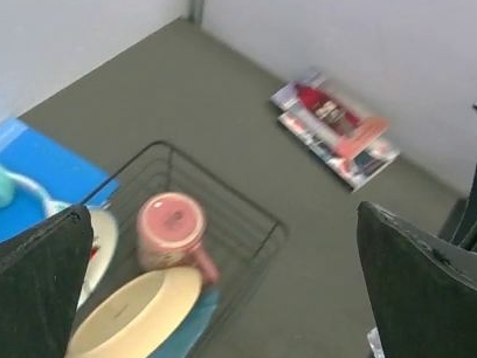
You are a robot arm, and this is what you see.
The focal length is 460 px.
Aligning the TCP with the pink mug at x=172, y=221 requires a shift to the left.
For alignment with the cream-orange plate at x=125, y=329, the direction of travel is left.
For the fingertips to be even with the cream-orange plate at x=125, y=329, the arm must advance 82 mm.
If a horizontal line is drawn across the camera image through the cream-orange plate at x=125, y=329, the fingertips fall above it.
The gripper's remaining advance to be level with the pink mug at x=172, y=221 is 232 mm.
